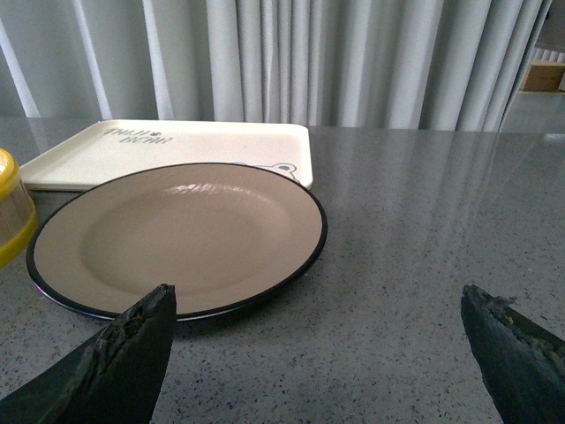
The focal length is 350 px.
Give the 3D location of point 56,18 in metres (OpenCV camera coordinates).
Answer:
(-0.417, -0.366, 0.643)

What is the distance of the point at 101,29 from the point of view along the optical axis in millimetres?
617

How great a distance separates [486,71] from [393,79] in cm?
16.1

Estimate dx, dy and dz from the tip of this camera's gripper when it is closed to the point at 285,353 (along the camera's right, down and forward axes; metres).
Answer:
(-0.006, 0.069, 0.132)

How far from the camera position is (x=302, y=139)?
59.0 cm

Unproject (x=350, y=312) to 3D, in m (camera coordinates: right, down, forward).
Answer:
(0.051, 0.073, 0.266)

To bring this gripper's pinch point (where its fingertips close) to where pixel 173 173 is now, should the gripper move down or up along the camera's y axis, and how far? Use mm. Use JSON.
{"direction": "up", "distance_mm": 67}

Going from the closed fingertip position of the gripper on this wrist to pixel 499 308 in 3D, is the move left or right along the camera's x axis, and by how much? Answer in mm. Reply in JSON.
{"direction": "right", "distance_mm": 45}

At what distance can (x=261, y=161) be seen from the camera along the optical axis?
0.525 metres

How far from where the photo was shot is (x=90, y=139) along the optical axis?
59.3 cm

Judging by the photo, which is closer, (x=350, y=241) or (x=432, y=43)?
(x=350, y=241)

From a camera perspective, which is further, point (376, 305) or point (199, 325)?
point (376, 305)

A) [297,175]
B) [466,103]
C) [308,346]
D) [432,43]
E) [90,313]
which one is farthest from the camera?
[466,103]

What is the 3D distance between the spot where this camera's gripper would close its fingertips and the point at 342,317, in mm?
174

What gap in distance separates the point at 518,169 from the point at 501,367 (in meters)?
0.545

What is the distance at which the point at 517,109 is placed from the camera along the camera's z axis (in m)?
0.672

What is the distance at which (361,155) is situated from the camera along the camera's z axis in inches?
22.25

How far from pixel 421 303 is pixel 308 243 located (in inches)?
4.07

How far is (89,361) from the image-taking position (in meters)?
0.068

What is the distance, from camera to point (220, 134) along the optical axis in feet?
2.052

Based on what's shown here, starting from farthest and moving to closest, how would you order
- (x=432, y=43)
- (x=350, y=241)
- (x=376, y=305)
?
(x=432, y=43) > (x=350, y=241) > (x=376, y=305)

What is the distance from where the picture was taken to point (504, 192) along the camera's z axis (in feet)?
1.494

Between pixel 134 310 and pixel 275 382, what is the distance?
0.509 ft

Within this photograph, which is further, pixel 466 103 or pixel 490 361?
pixel 466 103

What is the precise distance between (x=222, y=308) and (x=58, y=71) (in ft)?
2.368

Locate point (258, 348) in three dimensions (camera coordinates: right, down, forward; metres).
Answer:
(-0.017, 0.089, 0.236)

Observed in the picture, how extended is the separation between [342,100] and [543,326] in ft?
1.765
